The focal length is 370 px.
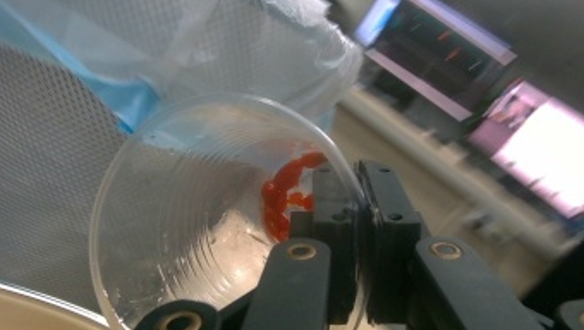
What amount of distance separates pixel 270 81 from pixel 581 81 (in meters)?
1.965

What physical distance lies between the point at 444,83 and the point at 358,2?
2.001ft

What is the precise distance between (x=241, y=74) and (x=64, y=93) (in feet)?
0.292

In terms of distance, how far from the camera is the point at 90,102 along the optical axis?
19.0 cm

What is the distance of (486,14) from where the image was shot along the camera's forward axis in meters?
1.698

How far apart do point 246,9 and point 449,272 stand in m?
0.136

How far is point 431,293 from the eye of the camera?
0.200ft

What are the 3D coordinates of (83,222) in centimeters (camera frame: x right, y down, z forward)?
(-12.4, 3.4, 23.0)

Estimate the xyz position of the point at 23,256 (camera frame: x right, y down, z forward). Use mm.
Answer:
(-165, 56, 238)

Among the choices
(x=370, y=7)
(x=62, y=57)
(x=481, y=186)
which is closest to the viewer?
(x=62, y=57)

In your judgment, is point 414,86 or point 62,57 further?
point 414,86

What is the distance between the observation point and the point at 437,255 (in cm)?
6.7

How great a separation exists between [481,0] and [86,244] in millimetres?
1961

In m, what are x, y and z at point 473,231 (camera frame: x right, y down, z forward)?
(0.721, 0.264, 1.439)

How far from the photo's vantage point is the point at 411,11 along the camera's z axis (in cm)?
175.9

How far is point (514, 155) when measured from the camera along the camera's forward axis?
1.654 meters

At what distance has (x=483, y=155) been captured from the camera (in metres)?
1.708

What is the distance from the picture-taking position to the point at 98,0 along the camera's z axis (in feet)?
0.501

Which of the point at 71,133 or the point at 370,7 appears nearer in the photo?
the point at 71,133

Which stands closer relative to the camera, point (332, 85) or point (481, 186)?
point (332, 85)

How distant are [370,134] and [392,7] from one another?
0.714m

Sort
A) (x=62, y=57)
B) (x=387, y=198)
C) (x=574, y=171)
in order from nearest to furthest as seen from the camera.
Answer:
(x=387, y=198) → (x=62, y=57) → (x=574, y=171)

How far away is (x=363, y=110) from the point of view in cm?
149.0
